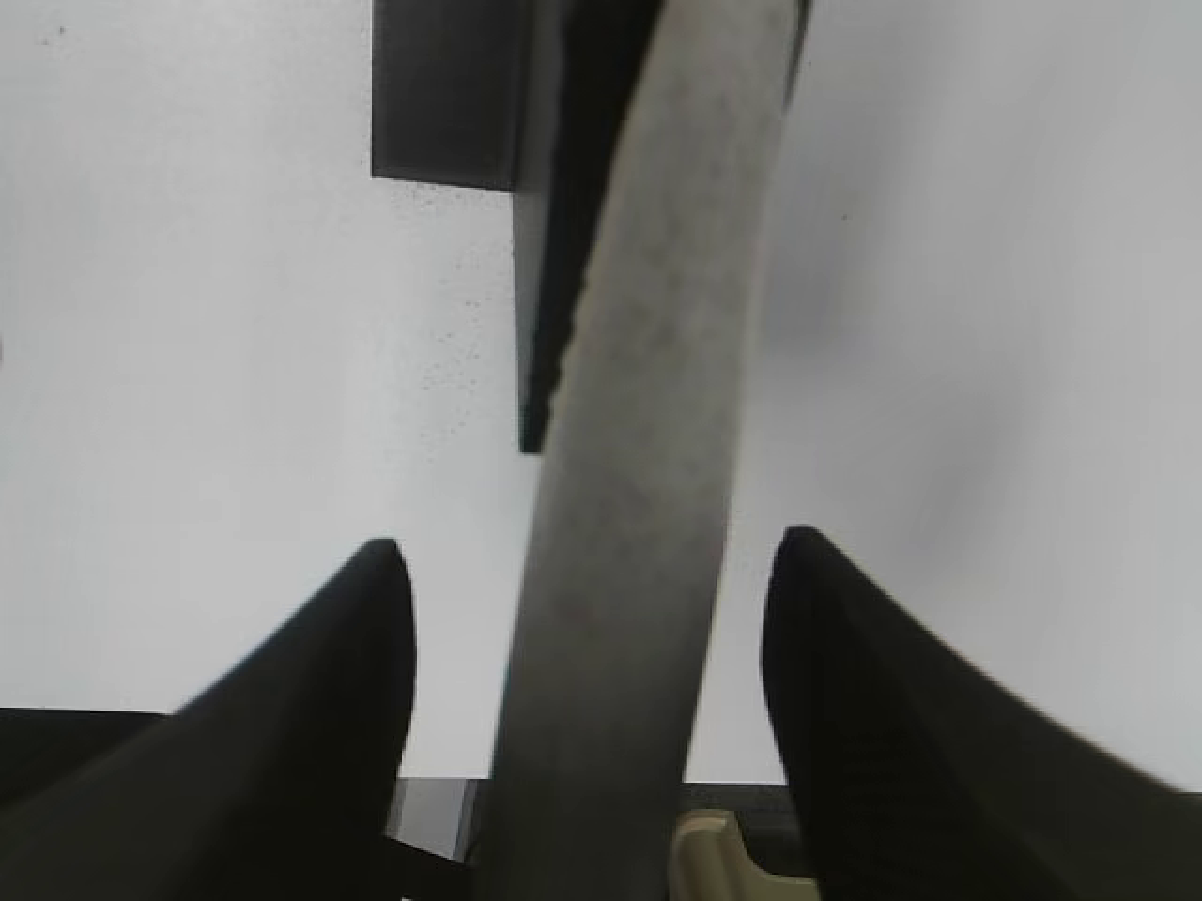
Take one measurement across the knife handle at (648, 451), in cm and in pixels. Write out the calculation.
True size ~ 1.6 cm
Edge pixels: (547, 435), (732, 465)
Size in the image = sqrt((732 - 547)**2 + (465 - 435)**2) = 187 px
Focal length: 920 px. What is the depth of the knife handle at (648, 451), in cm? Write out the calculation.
Distance = focal length * true size / size in the image = 920 * 1.6 / 187 = 7.9 cm
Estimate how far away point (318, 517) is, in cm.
24.3
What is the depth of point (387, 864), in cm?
39.3
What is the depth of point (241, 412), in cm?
22.6
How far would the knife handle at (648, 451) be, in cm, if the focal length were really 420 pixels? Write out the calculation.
Distance = focal length * true size / size in the image = 420 * 1.6 / 187 = 3.6 cm
